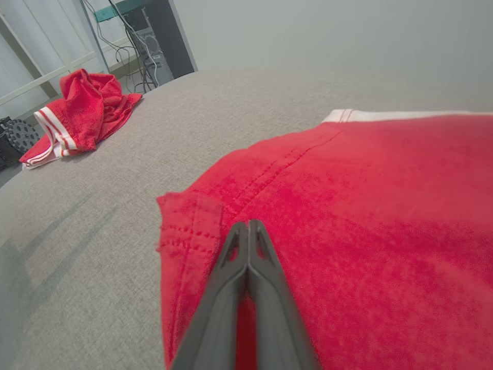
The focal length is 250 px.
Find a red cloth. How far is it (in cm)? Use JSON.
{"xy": [85, 116], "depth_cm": 31.5}
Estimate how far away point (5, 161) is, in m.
1.555
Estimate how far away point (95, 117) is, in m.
0.322
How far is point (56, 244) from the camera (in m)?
0.210
